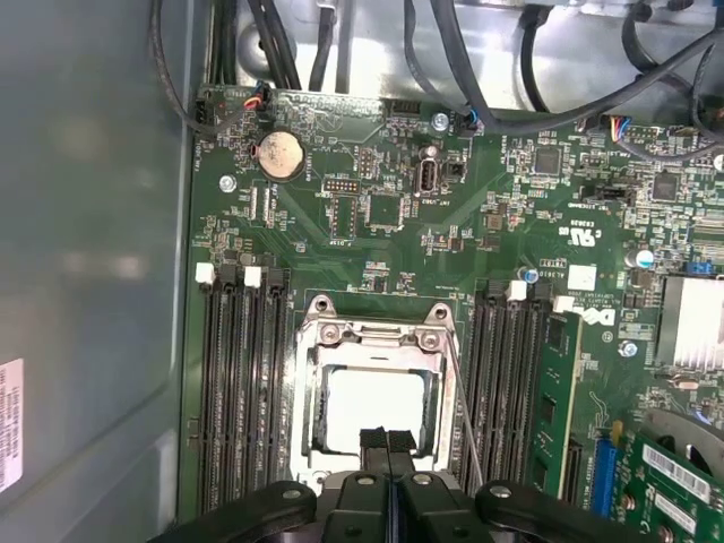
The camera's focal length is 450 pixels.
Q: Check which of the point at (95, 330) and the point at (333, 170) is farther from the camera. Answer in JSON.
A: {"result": "point at (333, 170)"}
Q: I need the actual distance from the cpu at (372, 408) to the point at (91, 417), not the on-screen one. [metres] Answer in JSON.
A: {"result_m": 0.114}
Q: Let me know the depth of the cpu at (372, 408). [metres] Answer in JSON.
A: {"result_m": 0.207}
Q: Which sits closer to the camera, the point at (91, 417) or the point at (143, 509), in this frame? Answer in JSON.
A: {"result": "point at (91, 417)"}
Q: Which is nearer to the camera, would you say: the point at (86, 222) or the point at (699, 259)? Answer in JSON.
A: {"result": "point at (86, 222)"}
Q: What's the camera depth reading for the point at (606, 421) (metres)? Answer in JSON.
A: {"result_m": 0.220}
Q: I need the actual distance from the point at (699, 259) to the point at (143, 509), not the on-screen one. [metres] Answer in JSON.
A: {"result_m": 0.280}
